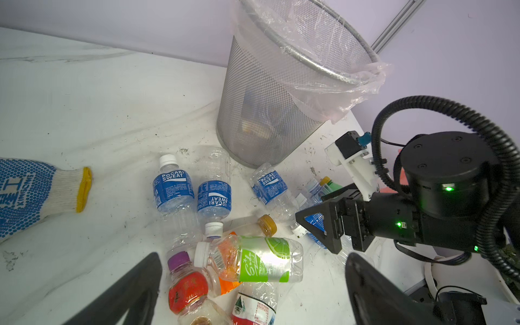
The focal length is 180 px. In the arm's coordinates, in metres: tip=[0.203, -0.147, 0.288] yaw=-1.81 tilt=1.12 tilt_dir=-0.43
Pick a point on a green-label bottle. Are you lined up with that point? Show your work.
Green-label bottle: pixel (264, 259)
Spot straight below the gripper: (196, 287)
Error right in the picture ≈ 0.083 m
Error up in the picture ≈ 0.031 m
Picture right, in the arm's axes = (cos(yaw), sin(yaw)) = (cos(-1.81), sin(-1.81)) = (-0.237, -0.972)
Picture up, in the arm's axes = (-sin(yaw), cos(yaw)) = (0.972, -0.237)
Move = error right × picture right + error up × picture up = 0.083 × (-0.237, -0.972) + 0.031 × (0.972, -0.237) = (0.010, -0.088) m
Goal = tip + move = (0.203, -0.147) + (0.010, -0.088) = (0.213, -0.235) m
Length of the move = √(0.010² + (-0.088)²) = 0.089 m
Lined up (within 0.02 m)? 0.089 ≥ 0.02, so no
